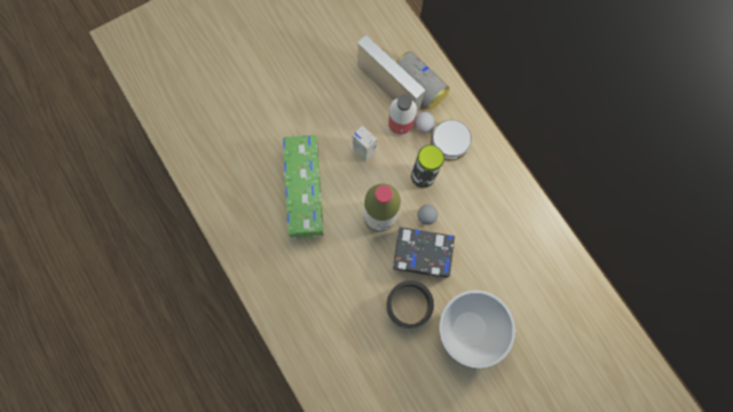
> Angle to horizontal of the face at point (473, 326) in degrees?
0°
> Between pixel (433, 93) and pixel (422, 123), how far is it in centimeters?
7 cm
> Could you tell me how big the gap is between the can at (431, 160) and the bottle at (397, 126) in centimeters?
7 cm
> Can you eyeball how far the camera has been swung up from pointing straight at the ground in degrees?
14°
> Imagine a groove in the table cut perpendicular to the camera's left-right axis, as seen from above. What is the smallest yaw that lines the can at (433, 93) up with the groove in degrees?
48°
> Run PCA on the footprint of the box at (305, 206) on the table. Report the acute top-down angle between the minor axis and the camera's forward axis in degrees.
85°
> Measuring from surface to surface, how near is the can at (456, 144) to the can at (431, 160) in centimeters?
3 cm
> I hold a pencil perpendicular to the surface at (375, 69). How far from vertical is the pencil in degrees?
90°
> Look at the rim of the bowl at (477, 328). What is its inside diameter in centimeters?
13 cm
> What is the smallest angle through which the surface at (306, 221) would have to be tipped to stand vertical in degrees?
90°
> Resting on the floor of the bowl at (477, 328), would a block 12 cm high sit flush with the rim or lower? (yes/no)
no
